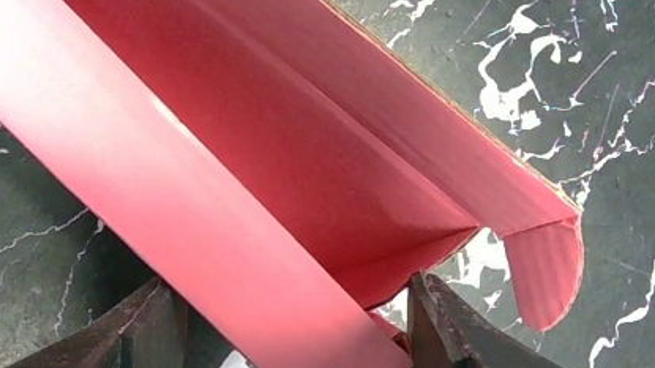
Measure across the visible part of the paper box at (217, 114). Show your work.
True size ≈ 5.6 cm
Endpoints: (111, 227), (326, 0)
Size in pixels = √((326 - 111)² + (227 - 0)²) = 313 px
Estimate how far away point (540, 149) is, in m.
0.24
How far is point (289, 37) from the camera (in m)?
0.12
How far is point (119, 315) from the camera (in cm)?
11.6
